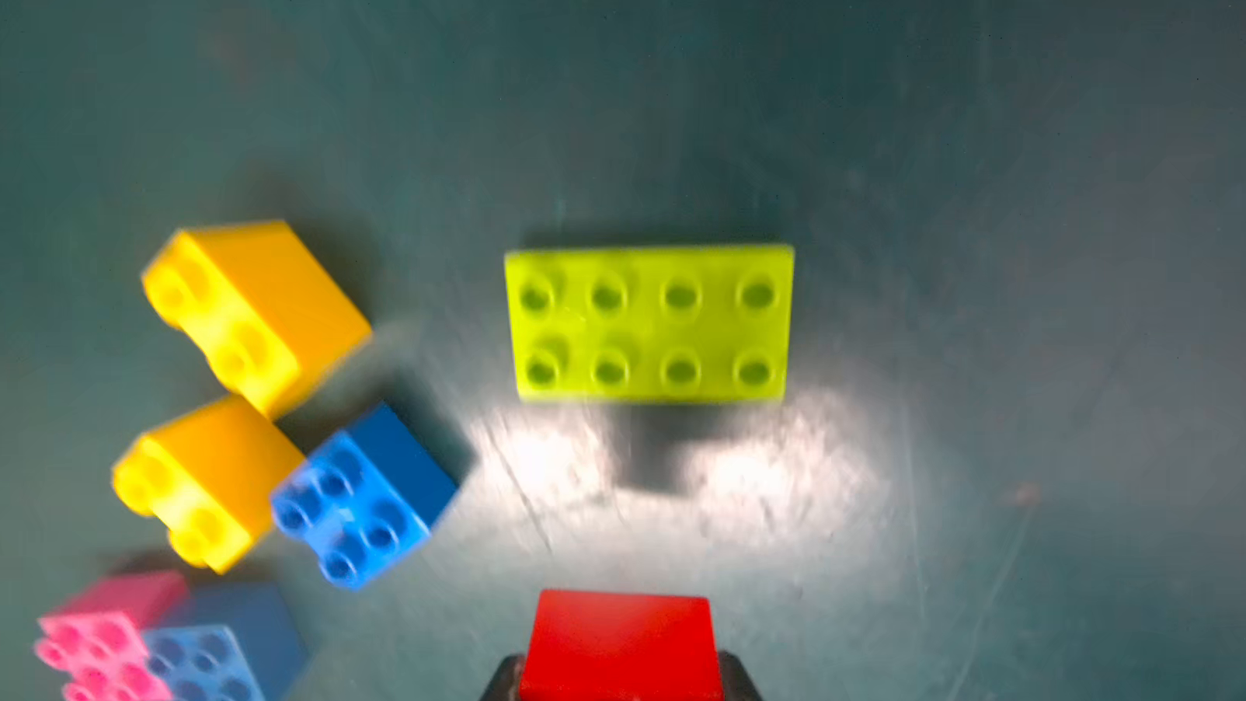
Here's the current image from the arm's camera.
(1) Trimming the picture from its left side, which would disappear sooner: the lime long brick at x=632, y=324 or the yellow brick at x=239, y=285? Return JSON.
Solution: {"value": "the yellow brick"}
(2) Does a leftward nudge carry the pink brick at x=94, y=647 away from the centre or toward the centre of the image? Return JSON.
Solution: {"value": "away from the centre"}
(3) Would a leftward swipe starting at the lime long brick at x=632, y=324, as seen by the camera, head toward the yellow brick at x=239, y=285? Return JSON.
Solution: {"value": "yes"}
